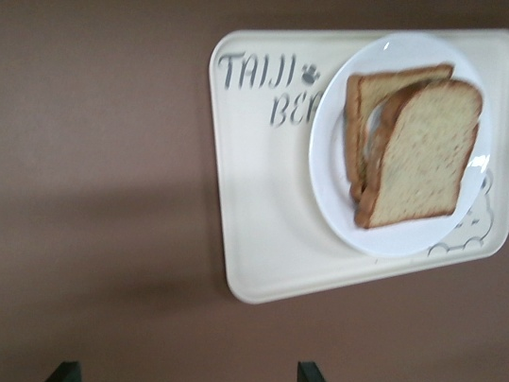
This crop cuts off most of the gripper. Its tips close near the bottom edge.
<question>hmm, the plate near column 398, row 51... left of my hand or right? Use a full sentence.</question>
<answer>To line up with the plate near column 398, row 51, the gripper must shift right.</answer>
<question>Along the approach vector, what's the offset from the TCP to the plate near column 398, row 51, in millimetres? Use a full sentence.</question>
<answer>Measured along the approach axis, the fingertips are short of the plate near column 398, row 51 by 225 millimetres.</answer>
